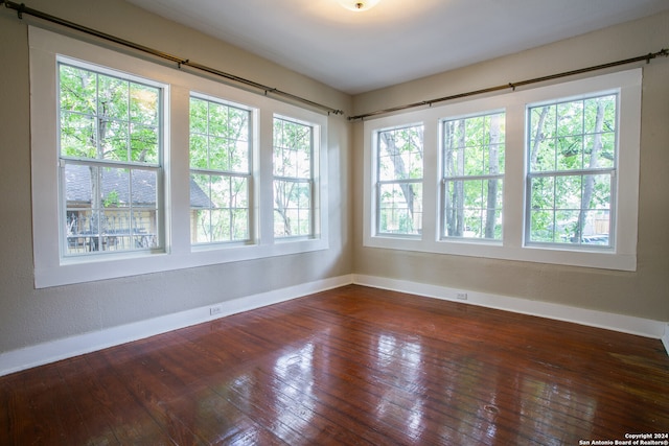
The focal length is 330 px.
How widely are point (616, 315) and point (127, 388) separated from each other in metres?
4.34

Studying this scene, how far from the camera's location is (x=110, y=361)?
2.61 metres

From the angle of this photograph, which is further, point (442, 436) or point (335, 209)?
point (335, 209)

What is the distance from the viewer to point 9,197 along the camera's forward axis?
95.0 inches

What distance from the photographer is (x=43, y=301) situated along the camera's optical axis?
257 centimetres

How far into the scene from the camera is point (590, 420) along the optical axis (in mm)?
1879

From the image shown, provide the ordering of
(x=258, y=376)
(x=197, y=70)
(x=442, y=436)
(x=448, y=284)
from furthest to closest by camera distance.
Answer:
1. (x=448, y=284)
2. (x=197, y=70)
3. (x=258, y=376)
4. (x=442, y=436)

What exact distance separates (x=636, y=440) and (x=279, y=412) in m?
1.90

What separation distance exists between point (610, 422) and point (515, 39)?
11.5ft

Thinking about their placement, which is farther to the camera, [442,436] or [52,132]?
[52,132]

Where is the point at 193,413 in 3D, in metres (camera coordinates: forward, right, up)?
(1.95, -0.83, -1.12)

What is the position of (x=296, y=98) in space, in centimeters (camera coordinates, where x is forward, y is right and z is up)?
(444, -51, 166)

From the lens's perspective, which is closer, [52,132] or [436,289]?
[52,132]

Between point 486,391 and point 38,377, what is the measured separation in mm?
3108

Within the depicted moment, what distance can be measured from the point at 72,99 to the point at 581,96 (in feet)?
15.9

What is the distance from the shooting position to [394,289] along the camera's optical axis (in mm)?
4980

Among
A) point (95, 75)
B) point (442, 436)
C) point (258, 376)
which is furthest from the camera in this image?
point (95, 75)

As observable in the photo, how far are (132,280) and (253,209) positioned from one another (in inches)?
59.5

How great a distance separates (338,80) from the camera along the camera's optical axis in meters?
4.76

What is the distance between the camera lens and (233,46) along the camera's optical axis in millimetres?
3711

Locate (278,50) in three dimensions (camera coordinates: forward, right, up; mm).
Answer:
(3830, -644, 1988)

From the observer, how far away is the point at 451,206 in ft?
14.8

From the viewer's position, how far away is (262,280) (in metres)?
4.14
